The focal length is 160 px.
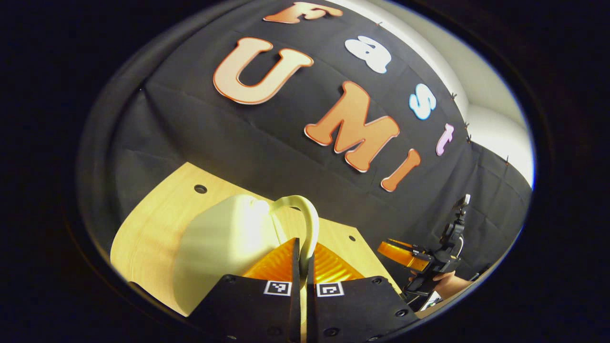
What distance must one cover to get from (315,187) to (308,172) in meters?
0.115

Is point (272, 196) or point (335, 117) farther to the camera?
point (272, 196)

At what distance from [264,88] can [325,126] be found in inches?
11.79

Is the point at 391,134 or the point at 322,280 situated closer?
the point at 322,280

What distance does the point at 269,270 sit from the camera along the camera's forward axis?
3.42 inches

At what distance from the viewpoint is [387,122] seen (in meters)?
0.606

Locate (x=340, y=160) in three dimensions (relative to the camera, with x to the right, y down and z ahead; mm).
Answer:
(169, -75, 706)

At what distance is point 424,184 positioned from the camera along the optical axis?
27.84 inches

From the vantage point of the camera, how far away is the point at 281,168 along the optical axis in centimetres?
69.5

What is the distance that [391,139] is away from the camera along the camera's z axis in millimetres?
661

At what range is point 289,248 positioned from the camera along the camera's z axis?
4.87 inches

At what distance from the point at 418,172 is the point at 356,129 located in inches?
19.19

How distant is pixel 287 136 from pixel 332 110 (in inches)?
8.71

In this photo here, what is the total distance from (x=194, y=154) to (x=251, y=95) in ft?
1.325

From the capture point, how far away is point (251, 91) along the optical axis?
46.3 cm

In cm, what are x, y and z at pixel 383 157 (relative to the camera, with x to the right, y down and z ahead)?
(41.2, -10.2, 71.7)

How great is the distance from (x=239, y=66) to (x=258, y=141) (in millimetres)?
376

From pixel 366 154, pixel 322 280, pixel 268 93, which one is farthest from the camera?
pixel 366 154

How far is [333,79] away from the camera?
19.02 inches

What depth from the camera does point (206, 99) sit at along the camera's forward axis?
455mm

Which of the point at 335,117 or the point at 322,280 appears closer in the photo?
the point at 322,280

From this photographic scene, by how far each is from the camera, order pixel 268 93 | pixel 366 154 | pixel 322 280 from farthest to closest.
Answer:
pixel 366 154, pixel 268 93, pixel 322 280

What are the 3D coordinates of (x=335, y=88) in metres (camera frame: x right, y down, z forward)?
(0.123, -0.392, 0.511)
